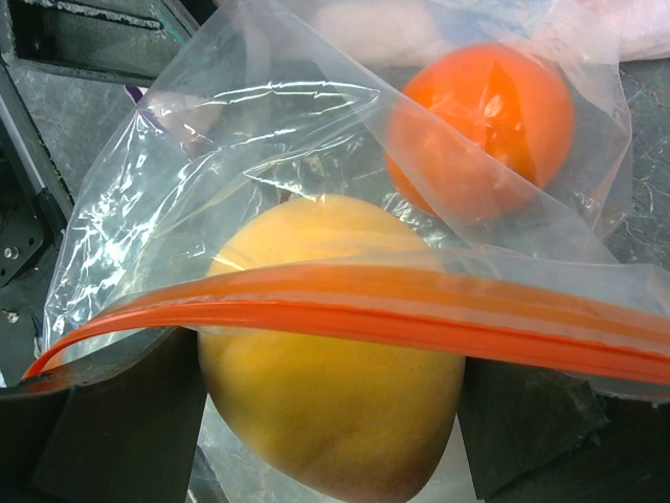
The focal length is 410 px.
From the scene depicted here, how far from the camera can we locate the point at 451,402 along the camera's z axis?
104 mm

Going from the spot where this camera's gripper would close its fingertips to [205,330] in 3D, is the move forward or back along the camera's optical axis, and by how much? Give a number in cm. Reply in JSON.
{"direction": "back", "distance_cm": 4.3}

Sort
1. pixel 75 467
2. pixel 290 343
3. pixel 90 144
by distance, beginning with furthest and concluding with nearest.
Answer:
pixel 90 144, pixel 290 343, pixel 75 467

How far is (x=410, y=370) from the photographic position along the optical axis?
9.7cm

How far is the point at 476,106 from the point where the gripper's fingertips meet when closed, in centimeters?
11.2

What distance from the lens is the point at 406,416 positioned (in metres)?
0.099

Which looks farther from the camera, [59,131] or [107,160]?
[59,131]

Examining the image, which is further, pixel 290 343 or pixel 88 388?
pixel 290 343

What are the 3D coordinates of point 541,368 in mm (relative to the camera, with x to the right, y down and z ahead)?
(41, 23, 81)

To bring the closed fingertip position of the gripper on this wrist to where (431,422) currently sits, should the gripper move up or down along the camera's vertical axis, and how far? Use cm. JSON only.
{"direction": "down", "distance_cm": 2.5}

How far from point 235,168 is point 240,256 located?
17.7cm

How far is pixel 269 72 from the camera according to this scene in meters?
0.269

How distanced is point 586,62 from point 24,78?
1.518 feet

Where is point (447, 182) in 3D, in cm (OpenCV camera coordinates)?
(5.5, -3.4, 19.9)

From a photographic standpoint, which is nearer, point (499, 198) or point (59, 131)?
point (499, 198)

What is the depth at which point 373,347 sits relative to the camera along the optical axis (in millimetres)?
95

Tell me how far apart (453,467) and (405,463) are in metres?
0.133

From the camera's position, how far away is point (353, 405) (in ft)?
0.321

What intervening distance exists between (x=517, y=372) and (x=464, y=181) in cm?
12.6

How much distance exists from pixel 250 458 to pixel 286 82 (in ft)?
0.794

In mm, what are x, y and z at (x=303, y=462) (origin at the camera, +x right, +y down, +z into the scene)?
(-8, 53, 102)

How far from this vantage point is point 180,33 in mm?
165

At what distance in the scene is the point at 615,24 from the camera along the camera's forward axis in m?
0.191

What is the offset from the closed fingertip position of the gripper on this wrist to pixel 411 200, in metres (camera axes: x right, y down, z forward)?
(0.042, -0.044, 0.066)

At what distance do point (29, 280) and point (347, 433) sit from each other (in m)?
0.349

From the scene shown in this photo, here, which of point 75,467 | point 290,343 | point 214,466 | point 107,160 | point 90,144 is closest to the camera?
point 75,467

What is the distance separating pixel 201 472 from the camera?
0.863 ft
